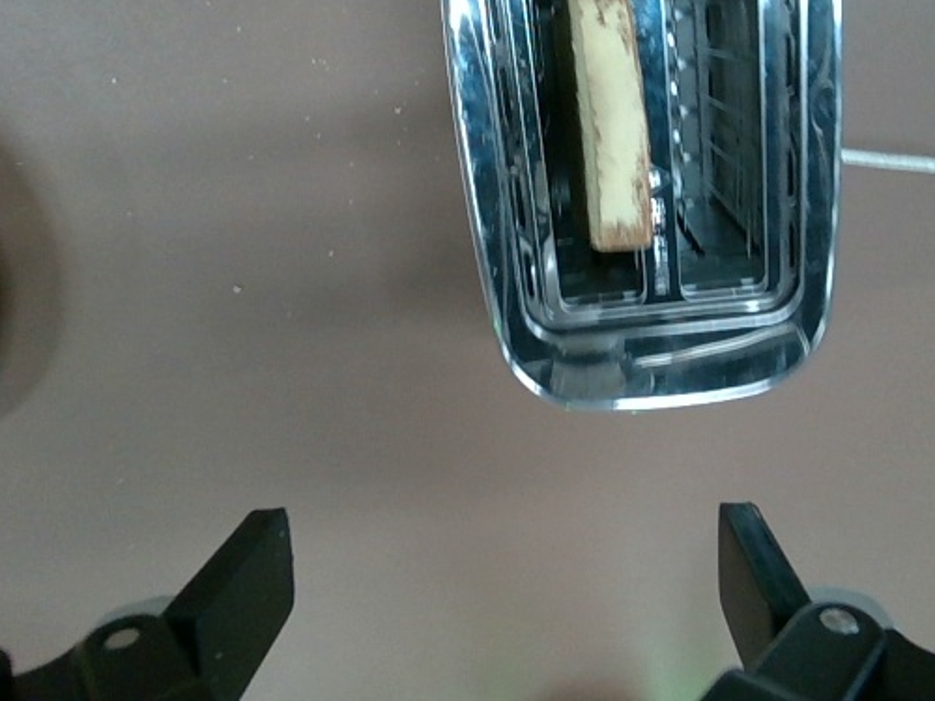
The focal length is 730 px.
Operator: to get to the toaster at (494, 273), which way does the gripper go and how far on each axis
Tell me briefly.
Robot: 1.3 cm to the left, 3.4 cm up and 15.3 cm forward to reach the toaster at (494, 273).
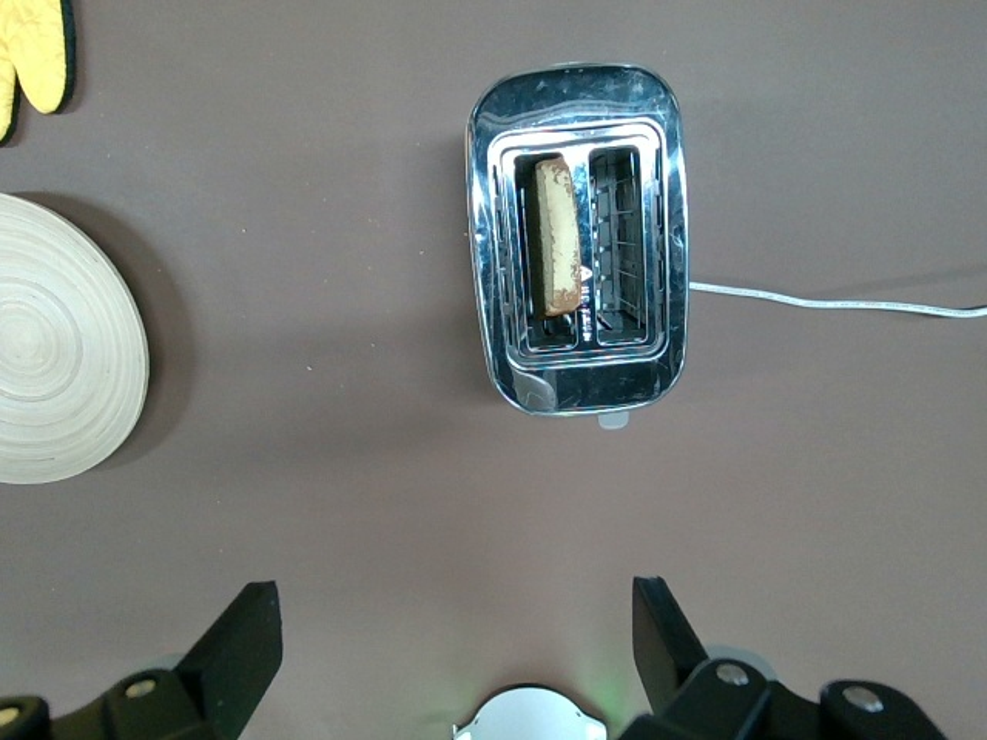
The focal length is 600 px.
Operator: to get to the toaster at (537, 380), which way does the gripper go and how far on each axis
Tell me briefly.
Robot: 4.4 cm to the right, 2.1 cm up and 28.6 cm forward to reach the toaster at (537, 380).
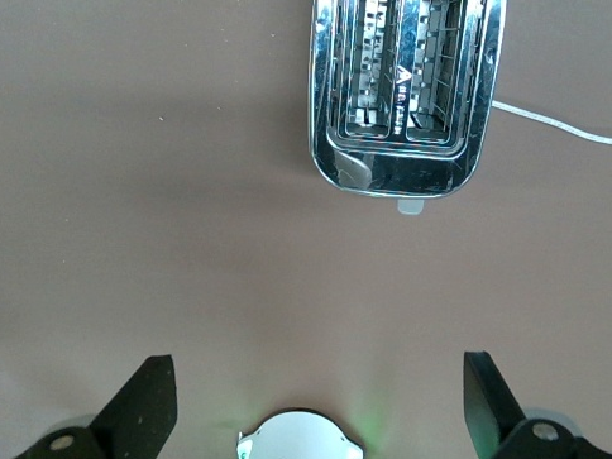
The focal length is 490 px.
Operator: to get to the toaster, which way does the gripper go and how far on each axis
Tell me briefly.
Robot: 5.9 cm to the right, 14.5 cm up and 24.9 cm forward to reach the toaster.
